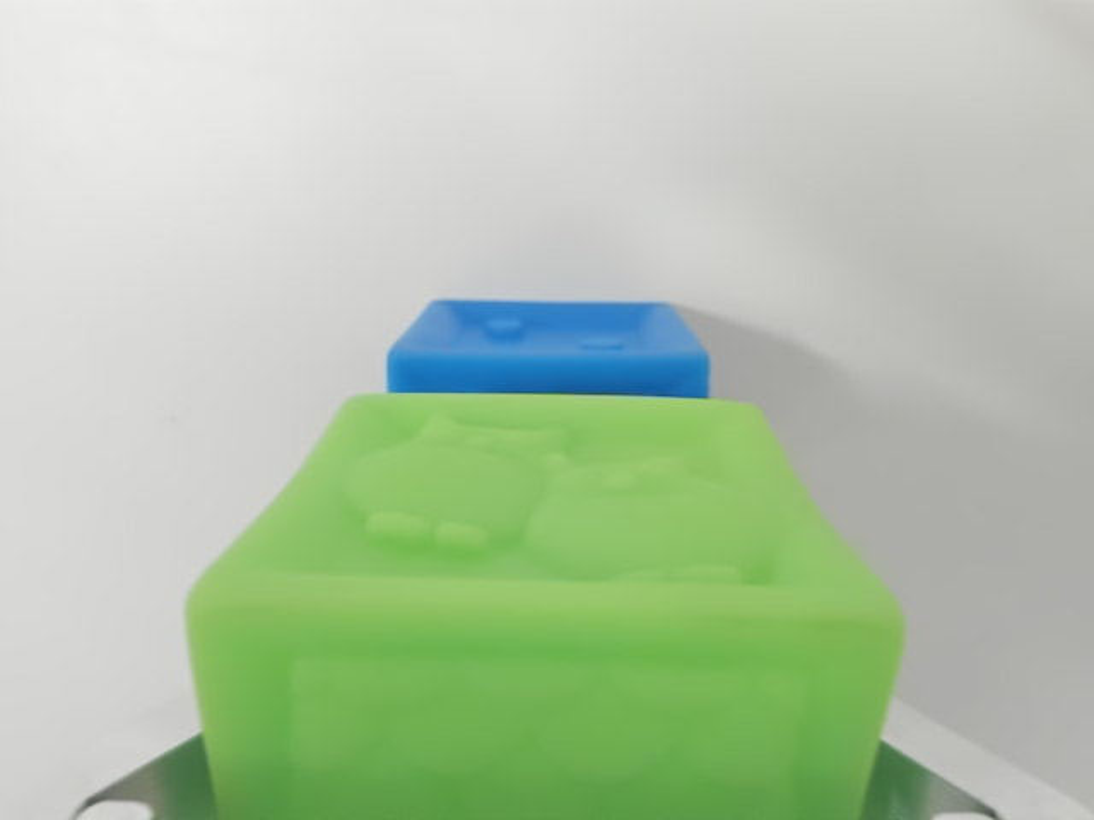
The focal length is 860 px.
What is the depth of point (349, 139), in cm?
18.2
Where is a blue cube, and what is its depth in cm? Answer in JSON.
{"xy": [628, 349], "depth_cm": 14.7}
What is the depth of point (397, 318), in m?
0.192
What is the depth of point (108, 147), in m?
0.183
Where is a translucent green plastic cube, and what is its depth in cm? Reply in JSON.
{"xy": [506, 607], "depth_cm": 7.2}
